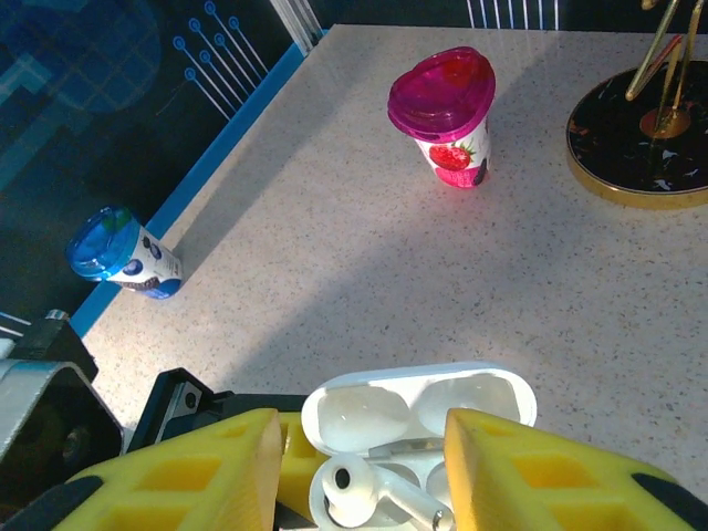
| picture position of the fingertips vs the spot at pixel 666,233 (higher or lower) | Lower |
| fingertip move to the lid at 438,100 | Right 6.8 cm / up 3.9 cm / forward 32.7 cm |
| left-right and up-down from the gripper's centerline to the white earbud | Left 0.1 cm / down 2.5 cm |
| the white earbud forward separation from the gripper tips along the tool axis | 0.6 cm |
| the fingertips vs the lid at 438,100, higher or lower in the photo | Lower |
